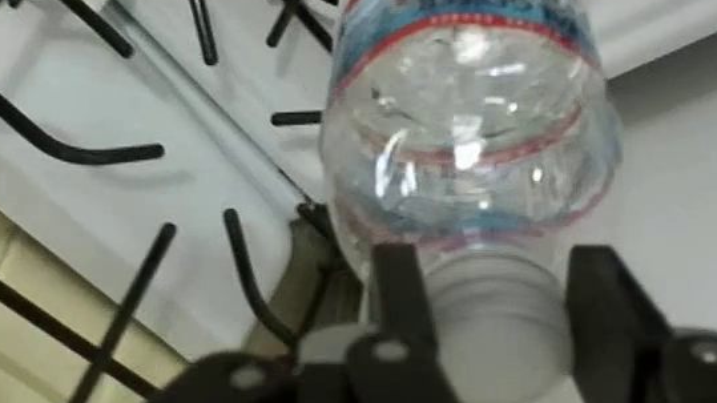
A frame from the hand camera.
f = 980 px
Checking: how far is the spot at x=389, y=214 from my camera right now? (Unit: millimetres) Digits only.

192

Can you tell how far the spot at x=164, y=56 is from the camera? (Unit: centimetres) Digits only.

54.6

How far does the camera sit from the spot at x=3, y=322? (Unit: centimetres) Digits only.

47.7

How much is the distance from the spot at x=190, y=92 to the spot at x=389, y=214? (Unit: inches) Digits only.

15.3

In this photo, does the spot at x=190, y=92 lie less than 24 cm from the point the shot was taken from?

no

